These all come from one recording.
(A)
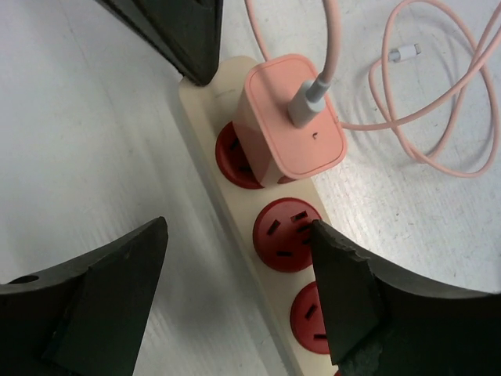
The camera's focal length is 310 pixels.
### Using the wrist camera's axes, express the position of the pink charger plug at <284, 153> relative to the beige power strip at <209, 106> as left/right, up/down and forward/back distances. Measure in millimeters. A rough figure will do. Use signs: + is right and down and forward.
[+31, +28, -43]

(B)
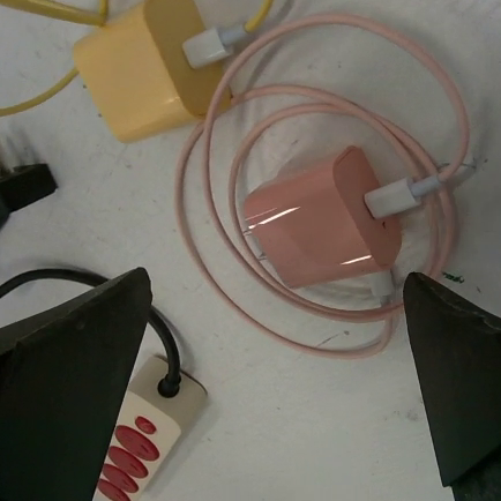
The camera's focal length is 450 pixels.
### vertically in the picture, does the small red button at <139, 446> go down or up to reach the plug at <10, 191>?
up

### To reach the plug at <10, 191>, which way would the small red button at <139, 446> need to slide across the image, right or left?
left

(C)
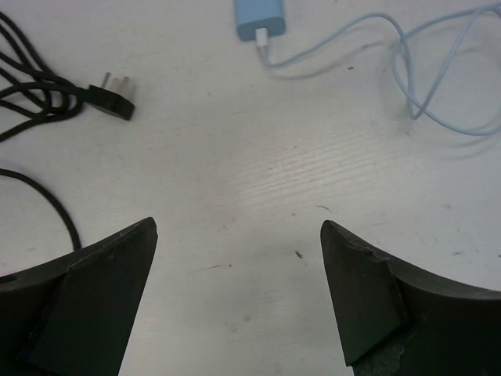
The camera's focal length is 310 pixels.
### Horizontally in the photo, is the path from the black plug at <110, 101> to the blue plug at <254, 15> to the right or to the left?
right

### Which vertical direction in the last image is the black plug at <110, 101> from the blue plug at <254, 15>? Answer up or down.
down

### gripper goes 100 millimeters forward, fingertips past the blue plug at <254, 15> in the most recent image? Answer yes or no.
no

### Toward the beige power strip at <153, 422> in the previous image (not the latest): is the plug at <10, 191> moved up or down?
down

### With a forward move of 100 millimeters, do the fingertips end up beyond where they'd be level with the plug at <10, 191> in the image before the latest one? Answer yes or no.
yes

